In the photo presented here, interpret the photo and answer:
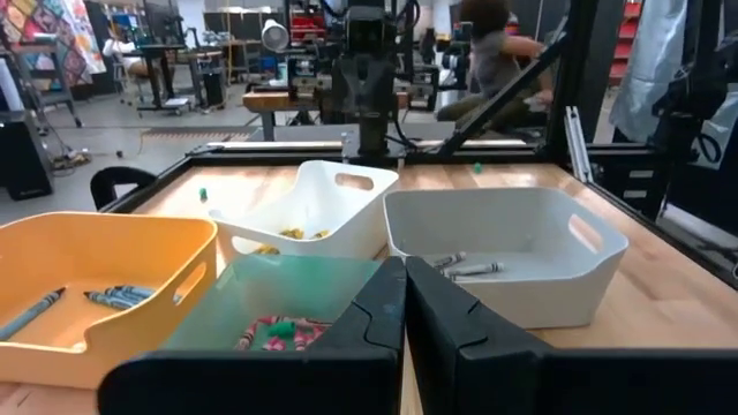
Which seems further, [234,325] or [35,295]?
[35,295]

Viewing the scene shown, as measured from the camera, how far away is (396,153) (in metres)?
0.745

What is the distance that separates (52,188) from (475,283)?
367.0cm

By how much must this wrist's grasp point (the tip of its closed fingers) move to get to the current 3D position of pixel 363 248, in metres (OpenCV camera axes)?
(-0.018, 0.020, 0.280)

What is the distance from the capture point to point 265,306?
0.335 meters

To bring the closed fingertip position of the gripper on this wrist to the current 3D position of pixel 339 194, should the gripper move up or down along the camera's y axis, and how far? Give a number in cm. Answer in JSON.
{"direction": "up", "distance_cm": 4.1}

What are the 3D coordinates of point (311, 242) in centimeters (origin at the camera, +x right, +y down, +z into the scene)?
(-5.1, 2.8, 32.1)

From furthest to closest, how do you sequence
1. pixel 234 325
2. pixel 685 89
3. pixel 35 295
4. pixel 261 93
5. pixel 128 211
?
pixel 261 93, pixel 685 89, pixel 128 211, pixel 35 295, pixel 234 325

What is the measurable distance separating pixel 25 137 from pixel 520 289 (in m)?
3.623

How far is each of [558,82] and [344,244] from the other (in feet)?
1.888

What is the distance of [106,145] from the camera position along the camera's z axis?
365.8cm

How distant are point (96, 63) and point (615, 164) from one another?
5678 millimetres

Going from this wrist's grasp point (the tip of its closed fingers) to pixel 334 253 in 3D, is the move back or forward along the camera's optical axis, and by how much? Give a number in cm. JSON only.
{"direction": "forward", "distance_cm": 22.7}

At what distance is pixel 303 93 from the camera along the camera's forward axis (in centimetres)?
46.9

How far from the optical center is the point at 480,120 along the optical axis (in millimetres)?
716

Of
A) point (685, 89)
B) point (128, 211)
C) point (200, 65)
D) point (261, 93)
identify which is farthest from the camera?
point (200, 65)

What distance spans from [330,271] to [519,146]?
1.985 feet

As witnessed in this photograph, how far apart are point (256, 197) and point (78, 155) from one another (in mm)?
3760

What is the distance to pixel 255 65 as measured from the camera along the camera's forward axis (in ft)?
16.859

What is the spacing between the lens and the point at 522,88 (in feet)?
2.261

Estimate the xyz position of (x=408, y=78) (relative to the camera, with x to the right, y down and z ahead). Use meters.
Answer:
(0.046, -0.164, 0.464)

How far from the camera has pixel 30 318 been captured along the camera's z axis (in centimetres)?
33.8

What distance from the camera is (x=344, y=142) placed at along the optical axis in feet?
2.642

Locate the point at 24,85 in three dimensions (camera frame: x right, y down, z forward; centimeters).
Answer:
(-320.7, -115.3, 342.2)

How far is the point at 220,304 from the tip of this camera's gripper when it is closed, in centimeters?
24.3

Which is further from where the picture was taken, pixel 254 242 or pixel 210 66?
pixel 210 66

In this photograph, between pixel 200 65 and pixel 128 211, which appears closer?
pixel 128 211
